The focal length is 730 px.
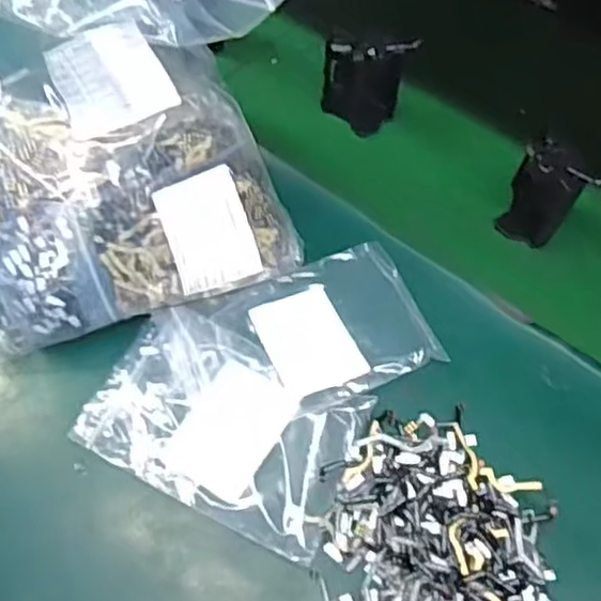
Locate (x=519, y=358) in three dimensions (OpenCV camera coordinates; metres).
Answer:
(0.131, 0.034, 0.435)

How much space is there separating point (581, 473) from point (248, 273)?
0.219m

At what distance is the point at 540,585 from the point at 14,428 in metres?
0.291

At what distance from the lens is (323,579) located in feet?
1.225

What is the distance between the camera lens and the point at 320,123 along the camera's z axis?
539mm

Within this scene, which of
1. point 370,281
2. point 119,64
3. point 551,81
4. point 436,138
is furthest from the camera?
point 551,81

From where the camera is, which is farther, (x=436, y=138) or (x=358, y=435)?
(x=436, y=138)

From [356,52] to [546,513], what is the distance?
1.019ft

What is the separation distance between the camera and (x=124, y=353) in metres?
0.434

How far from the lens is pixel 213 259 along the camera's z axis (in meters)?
0.426

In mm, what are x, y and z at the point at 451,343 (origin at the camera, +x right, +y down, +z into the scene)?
(92, 25, 437)

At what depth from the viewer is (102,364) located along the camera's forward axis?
1.414 feet

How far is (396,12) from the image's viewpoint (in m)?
0.770

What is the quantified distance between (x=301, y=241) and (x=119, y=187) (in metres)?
0.130

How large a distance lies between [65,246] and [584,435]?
1.002 ft

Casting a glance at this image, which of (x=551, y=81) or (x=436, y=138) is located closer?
(x=436, y=138)

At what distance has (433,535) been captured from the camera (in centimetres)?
36.7

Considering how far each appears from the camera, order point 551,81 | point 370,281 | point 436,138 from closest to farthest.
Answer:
point 370,281, point 436,138, point 551,81

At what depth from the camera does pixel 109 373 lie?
427 mm

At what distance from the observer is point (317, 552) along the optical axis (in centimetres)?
37.8

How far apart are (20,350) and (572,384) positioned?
32.3 centimetres

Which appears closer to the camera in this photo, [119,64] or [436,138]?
[119,64]

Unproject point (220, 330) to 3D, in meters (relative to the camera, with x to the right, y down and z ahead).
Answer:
(-0.047, 0.017, 0.434)
